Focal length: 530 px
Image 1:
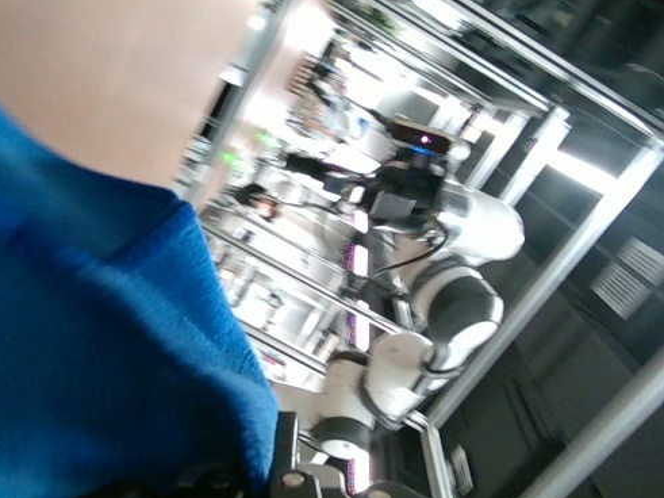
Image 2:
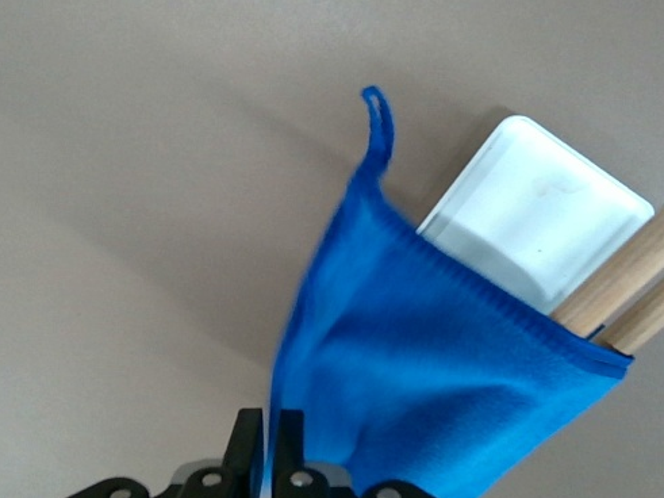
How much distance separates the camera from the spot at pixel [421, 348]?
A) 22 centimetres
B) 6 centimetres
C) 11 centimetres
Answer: A) 22 centimetres
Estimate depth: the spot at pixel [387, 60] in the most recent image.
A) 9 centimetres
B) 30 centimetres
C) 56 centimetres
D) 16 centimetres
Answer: B) 30 centimetres
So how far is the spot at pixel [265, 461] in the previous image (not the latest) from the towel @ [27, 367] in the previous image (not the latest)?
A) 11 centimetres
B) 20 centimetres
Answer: A) 11 centimetres
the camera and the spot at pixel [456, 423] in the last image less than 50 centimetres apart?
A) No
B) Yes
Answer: B) Yes
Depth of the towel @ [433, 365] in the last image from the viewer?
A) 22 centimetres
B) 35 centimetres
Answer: A) 22 centimetres
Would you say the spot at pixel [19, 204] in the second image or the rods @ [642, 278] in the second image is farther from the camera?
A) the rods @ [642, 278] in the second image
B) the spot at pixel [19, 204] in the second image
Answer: B) the spot at pixel [19, 204] in the second image
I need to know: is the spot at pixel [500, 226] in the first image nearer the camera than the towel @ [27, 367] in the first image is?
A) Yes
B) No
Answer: B) No
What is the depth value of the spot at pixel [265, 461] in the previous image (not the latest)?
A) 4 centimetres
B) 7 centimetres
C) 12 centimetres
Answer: C) 12 centimetres
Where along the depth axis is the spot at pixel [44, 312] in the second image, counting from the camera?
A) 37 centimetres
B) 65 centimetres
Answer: A) 37 centimetres
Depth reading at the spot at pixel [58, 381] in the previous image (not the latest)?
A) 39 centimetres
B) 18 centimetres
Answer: B) 18 centimetres
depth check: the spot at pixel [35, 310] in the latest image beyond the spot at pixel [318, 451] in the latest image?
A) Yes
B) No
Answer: A) Yes
